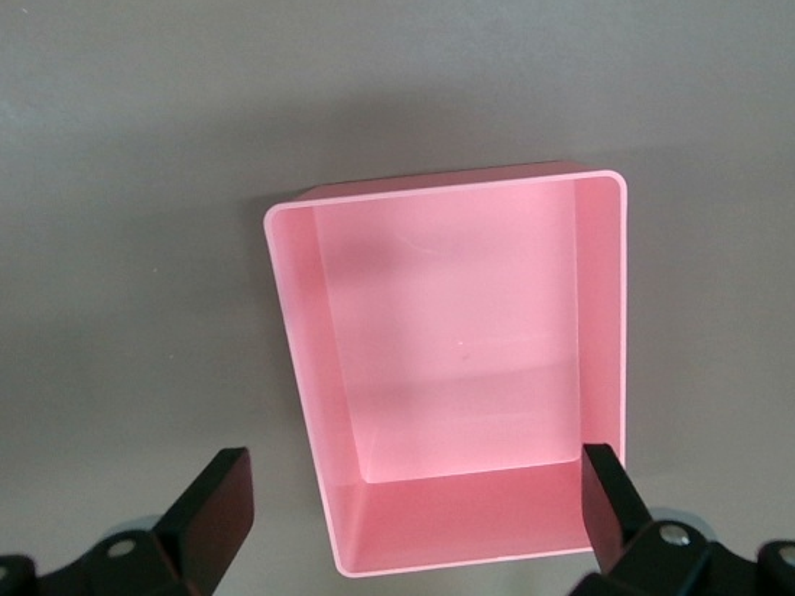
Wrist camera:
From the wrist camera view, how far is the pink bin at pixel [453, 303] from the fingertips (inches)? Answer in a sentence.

I estimate 13.1 inches.

